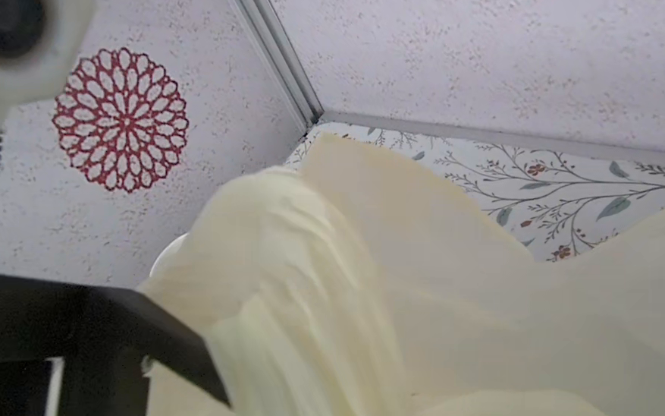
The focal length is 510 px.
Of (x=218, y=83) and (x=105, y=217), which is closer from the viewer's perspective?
(x=105, y=217)

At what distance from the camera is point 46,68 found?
11.3 centimetres

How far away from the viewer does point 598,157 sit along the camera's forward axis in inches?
19.76

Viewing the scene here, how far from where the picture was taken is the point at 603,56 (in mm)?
479

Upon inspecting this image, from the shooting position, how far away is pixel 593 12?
1.508ft

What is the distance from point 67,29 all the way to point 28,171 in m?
0.585

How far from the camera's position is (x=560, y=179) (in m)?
0.503

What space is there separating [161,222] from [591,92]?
55.8 centimetres

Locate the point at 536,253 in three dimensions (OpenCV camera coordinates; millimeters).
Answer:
(187, 40, 456)

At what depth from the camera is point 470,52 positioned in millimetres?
577

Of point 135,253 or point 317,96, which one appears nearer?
point 135,253

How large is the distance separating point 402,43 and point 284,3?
198 mm

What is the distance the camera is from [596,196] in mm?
470

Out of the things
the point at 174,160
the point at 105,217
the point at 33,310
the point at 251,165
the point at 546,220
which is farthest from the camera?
the point at 251,165

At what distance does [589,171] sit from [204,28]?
525 millimetres

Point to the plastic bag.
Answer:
(496, 356)

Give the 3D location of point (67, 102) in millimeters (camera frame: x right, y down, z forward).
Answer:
(-316, -116, 632)

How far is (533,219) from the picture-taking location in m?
0.485
